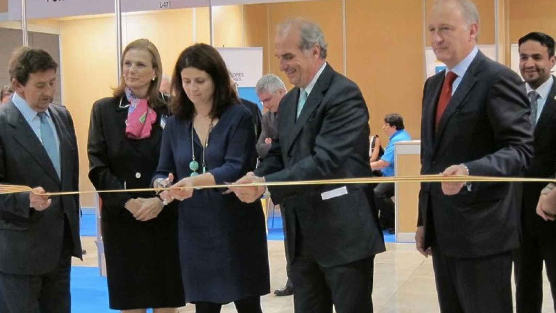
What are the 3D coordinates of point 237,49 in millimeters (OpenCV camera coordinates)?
(-583, -1528, 10198)

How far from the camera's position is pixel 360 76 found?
12.0 m

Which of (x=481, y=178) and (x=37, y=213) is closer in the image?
(x=481, y=178)

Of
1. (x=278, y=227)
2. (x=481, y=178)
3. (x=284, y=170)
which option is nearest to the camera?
(x=481, y=178)

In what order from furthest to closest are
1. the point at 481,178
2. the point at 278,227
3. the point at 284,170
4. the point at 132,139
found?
the point at 278,227 → the point at 132,139 → the point at 284,170 → the point at 481,178

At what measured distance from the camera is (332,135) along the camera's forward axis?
2.65m

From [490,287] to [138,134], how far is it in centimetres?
169

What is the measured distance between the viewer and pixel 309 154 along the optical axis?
8.97 ft

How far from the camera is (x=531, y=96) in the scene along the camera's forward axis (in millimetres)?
3459

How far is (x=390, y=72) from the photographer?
1176cm

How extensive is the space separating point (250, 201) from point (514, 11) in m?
10.1

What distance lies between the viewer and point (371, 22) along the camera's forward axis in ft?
38.9

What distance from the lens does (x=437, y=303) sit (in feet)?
17.0

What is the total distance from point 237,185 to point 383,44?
9.48 metres

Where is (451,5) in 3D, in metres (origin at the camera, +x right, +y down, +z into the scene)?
(0.62, -0.53, 2.54)

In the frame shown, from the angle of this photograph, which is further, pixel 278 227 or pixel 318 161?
pixel 278 227

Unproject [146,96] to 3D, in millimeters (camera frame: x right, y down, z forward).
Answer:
(-620, -285, 3377)

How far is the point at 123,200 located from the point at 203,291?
596mm

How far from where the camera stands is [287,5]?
490 inches

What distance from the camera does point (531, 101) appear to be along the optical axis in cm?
345

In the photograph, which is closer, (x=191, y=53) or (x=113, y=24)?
(x=191, y=53)

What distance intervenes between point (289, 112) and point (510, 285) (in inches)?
41.5

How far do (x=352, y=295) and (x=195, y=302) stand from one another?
0.70 metres
